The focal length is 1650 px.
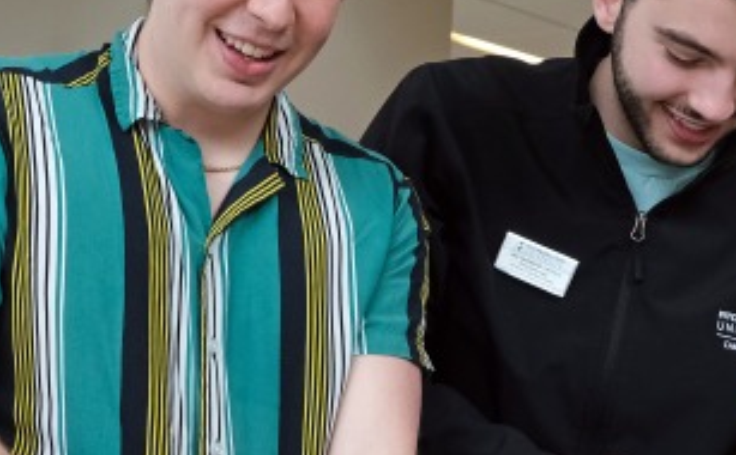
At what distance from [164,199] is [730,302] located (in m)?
0.73

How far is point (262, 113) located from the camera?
1.41 metres

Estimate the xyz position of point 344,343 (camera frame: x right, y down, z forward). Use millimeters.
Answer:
(-20, 97, 1387)

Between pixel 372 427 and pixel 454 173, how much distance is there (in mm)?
503

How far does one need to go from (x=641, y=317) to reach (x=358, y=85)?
4.21 meters

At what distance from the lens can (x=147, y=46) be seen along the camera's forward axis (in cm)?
137

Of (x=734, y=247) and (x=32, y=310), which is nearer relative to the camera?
(x=32, y=310)

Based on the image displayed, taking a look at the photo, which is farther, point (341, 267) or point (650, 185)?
point (650, 185)

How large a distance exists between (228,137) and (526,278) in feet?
1.65

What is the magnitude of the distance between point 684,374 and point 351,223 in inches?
19.8

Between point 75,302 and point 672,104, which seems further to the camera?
point 672,104

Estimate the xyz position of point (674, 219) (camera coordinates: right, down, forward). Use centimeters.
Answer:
(33, -1, 181)

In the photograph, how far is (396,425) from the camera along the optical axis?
1405 mm

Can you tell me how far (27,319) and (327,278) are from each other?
27cm

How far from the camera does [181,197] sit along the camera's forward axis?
1.33 meters

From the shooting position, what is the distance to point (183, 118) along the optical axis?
53.6 inches

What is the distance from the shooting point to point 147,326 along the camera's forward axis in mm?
1274

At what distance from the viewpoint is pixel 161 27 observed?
135 cm

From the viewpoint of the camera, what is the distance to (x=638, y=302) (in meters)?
1.77

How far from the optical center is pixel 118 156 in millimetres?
1317

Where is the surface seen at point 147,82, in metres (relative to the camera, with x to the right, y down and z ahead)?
(-0.18, -0.12, 1.36)
